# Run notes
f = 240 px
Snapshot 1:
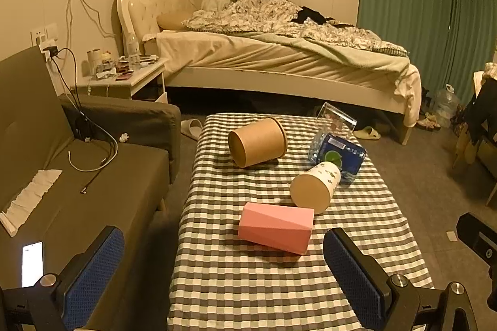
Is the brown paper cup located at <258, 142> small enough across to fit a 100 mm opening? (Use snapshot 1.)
yep
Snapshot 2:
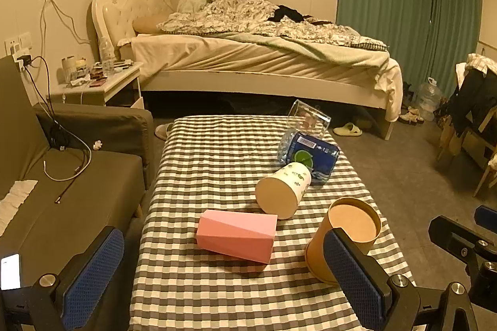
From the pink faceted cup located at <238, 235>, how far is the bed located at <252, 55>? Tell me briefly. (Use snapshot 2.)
~1310 mm
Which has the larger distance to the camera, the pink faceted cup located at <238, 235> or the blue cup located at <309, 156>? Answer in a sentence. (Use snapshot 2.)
The blue cup is more distant.
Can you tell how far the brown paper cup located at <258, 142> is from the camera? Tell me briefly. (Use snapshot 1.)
Around 432 mm.
